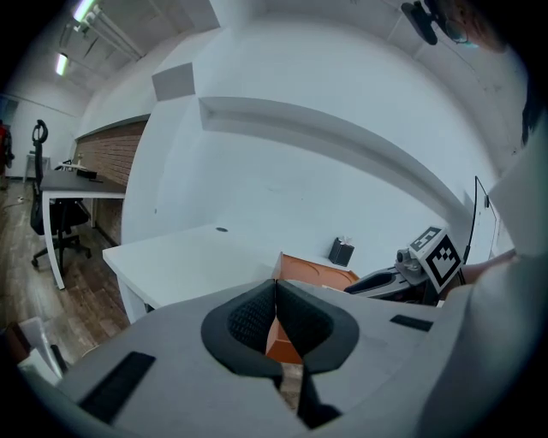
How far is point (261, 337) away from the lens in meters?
0.08

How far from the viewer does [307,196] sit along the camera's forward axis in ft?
2.11

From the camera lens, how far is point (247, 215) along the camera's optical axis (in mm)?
671

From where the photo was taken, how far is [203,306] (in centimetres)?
6.2

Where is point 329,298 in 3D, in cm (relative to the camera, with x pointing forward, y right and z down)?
(7.4, 3.7, 5.2)

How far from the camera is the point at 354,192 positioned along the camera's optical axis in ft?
2.03

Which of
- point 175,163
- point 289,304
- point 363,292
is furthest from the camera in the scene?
point 175,163

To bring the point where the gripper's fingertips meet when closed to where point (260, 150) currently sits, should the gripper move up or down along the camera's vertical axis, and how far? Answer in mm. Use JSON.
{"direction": "up", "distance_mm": 428}

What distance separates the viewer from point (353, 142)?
0.56 m

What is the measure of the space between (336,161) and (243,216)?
0.58m

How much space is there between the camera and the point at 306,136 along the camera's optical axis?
61.2 centimetres

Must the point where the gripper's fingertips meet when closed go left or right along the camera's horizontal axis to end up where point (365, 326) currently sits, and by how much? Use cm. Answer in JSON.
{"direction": "right", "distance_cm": 3.5}

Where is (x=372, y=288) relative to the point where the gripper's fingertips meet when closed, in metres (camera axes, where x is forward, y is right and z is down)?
(0.050, 0.149, 0.056)

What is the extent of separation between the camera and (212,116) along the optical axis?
62.8 cm

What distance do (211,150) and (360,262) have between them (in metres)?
1.08

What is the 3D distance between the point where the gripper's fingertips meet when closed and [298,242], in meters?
0.57

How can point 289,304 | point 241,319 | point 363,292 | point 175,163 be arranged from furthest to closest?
1. point 175,163
2. point 363,292
3. point 289,304
4. point 241,319

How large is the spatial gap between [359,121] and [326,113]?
0.570 feet

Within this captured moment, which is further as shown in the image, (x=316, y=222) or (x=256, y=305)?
(x=316, y=222)

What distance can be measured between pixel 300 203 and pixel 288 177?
0.15 meters

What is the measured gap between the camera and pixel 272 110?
53.8cm

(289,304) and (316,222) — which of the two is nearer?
(289,304)

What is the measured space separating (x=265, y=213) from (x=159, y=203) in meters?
0.59

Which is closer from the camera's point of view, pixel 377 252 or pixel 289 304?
pixel 289 304

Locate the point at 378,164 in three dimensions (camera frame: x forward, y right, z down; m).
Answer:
(0.587, 0.607, -0.318)

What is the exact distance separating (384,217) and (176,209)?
121.7 cm

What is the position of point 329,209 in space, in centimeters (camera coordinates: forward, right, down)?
(63.8, 29.0, -5.6)
